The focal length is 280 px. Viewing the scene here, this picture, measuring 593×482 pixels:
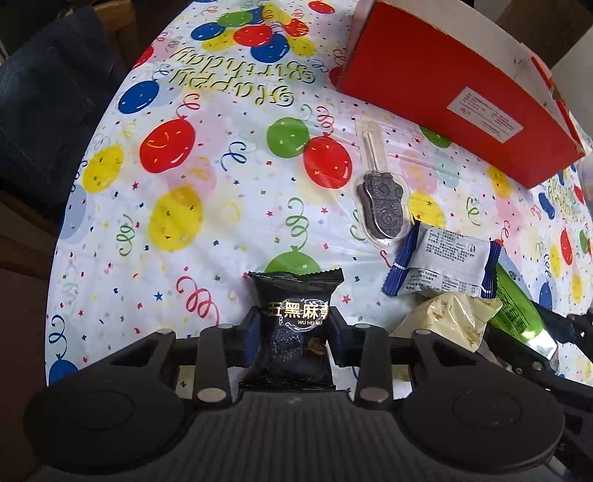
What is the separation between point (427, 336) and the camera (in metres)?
0.090

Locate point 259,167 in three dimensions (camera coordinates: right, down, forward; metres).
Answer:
(-0.025, -0.059, 0.199)

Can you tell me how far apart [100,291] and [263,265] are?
0.382 feet

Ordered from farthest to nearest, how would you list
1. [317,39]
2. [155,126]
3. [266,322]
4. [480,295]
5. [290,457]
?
1. [317,39]
2. [155,126]
3. [480,295]
4. [266,322]
5. [290,457]

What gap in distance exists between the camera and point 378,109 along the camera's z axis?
0.240m

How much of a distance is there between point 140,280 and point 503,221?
0.335 m

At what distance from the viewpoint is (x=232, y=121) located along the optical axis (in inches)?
8.12

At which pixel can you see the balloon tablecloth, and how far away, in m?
(185,223), 0.178 m

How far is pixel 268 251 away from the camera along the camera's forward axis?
0.183 metres

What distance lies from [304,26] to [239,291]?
32.4 centimetres

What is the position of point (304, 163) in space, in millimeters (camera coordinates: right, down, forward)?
(9, -63, 205)

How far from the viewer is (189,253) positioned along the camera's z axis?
173 mm

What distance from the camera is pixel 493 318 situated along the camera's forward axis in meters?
0.155

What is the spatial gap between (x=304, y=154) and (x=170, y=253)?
0.123 metres

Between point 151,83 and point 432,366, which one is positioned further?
point 151,83

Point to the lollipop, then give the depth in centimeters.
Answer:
(382, 208), 19.9 centimeters

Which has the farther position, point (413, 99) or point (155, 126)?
point (413, 99)

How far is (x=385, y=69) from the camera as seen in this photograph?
195mm

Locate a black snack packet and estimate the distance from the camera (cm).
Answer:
[295,326], 13.7 cm

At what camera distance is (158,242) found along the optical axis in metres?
0.171
